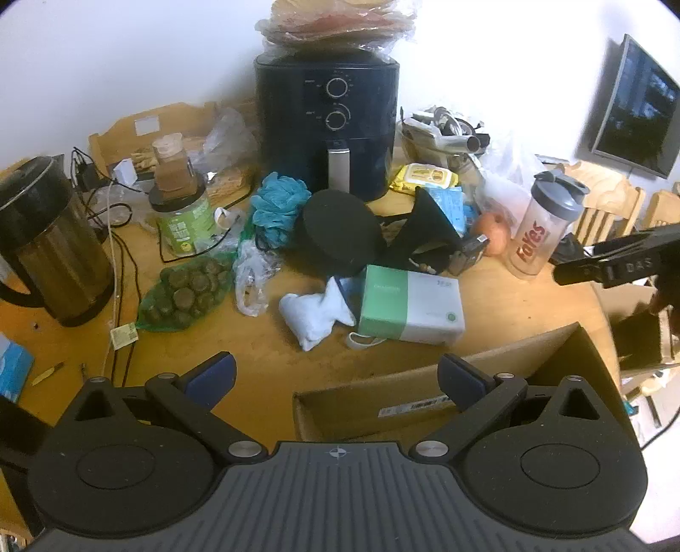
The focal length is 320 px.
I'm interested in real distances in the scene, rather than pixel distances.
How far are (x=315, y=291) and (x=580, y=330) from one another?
33.5cm

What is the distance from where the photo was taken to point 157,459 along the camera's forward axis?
50 millimetres

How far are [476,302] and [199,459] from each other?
1.489 feet

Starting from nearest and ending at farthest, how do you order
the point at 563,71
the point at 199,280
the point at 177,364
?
1. the point at 177,364
2. the point at 199,280
3. the point at 563,71

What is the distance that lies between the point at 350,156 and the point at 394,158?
0.871 feet

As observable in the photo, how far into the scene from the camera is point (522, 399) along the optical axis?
3.04 inches

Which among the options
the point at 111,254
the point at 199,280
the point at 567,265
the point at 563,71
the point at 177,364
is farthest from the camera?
the point at 563,71

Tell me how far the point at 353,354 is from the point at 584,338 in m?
0.264

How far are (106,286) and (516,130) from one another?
1182 millimetres

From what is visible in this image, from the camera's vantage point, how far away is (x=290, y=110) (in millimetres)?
410

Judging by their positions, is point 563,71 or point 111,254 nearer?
point 111,254

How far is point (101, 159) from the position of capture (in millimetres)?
632

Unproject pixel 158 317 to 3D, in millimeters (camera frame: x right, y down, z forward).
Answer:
(-236, 48, 369)

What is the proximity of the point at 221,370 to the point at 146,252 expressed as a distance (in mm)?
482

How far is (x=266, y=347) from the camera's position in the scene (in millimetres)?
384

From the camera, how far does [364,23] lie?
0.301 m

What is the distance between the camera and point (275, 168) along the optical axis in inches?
19.44

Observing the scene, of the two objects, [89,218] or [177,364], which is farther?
[89,218]

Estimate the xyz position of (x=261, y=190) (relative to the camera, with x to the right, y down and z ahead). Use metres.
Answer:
(-0.113, -0.135, 0.448)

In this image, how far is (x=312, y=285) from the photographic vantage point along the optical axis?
1.474ft

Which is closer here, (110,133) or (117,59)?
(117,59)

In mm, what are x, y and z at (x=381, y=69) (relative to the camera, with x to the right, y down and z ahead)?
(65, -310, 385)

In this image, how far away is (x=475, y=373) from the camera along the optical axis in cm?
9.7
